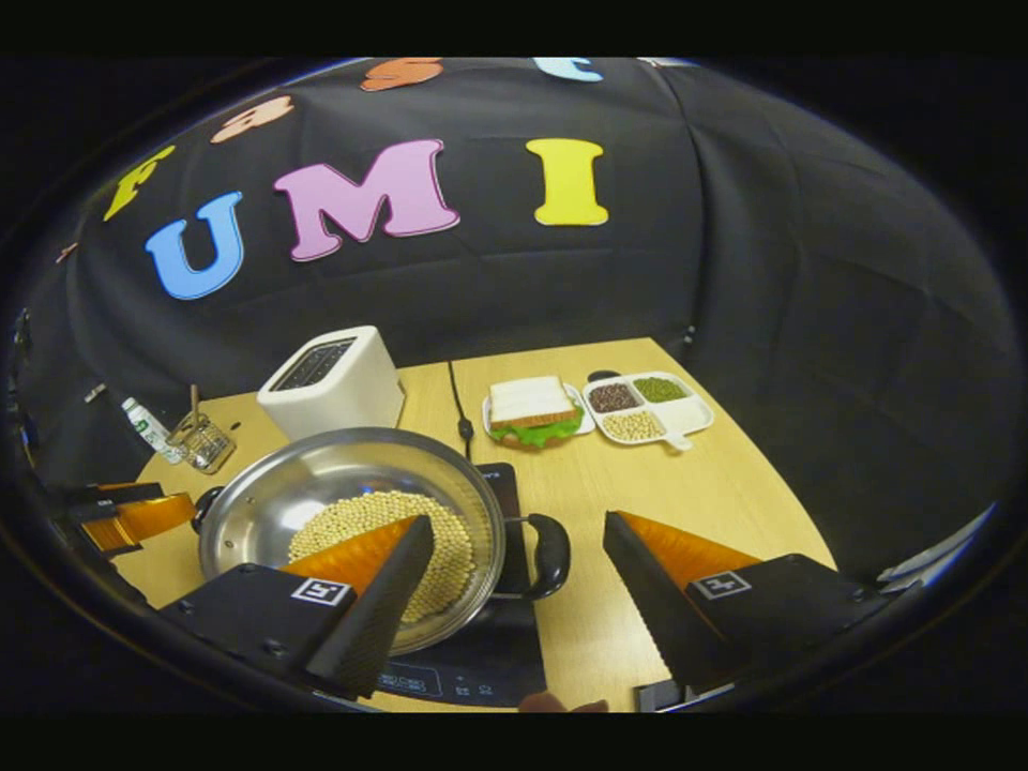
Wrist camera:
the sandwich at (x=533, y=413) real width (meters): 0.11
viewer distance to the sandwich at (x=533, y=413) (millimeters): 367
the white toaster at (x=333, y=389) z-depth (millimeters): 299
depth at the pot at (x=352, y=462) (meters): 0.28
